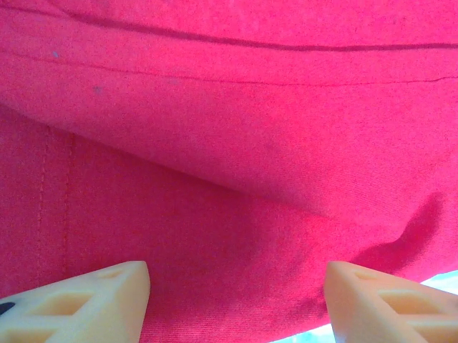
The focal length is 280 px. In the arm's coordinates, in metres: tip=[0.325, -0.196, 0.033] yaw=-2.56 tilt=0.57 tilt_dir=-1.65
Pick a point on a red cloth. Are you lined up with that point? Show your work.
Red cloth: pixel (236, 179)
Spot straight below the gripper: (224, 265)
Error right in the image ≈ 0.005 m
Error up in the image ≈ 0.033 m
Image right, in the arm's axes = (cos(yaw), sin(yaw)) = (cos(-2.56), sin(-2.56)) = (-0.836, -0.549)
Image up, in the arm's axes = (-sin(yaw), cos(yaw)) = (0.549, -0.836)
Move = error right × image right + error up × image up = 0.005 × (-0.836, -0.549) + 0.033 × (0.549, -0.836) = (0.014, -0.030) m
Target = tip + move = (0.325, -0.196) + (0.014, -0.030) = (0.339, -0.226) m
Distance to move = √(0.014² + (-0.030)²) = 0.033 m
Lined up (within 0.02 m)? 0.033 ≥ 0.02, so no
